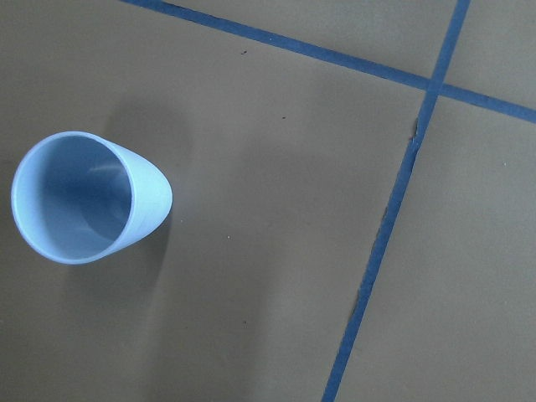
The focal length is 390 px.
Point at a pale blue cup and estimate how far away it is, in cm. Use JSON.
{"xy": [88, 197], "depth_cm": 30.9}
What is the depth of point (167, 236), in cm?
33.1
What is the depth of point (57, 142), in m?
0.239
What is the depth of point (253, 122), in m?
0.324
